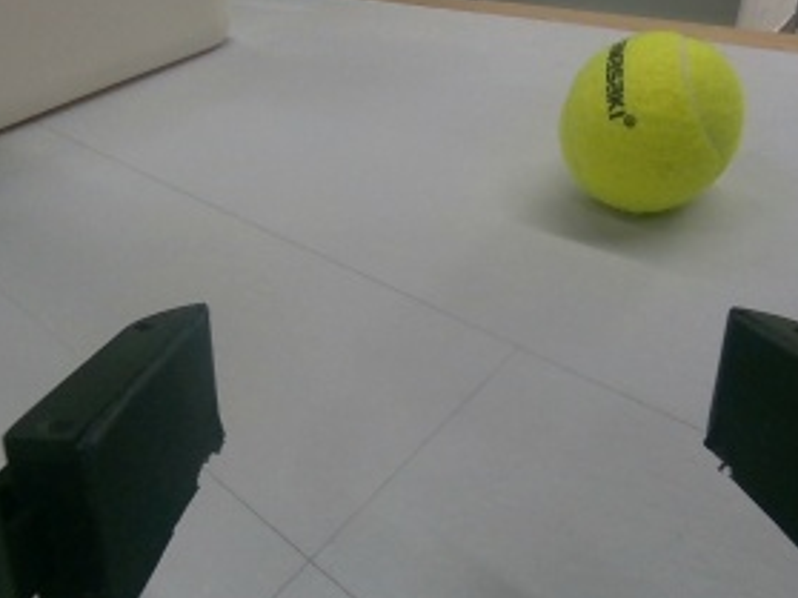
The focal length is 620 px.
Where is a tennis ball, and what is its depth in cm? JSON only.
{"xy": [653, 113], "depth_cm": 21.2}
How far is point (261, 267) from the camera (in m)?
0.250
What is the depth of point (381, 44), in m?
0.448
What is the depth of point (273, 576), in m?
0.151
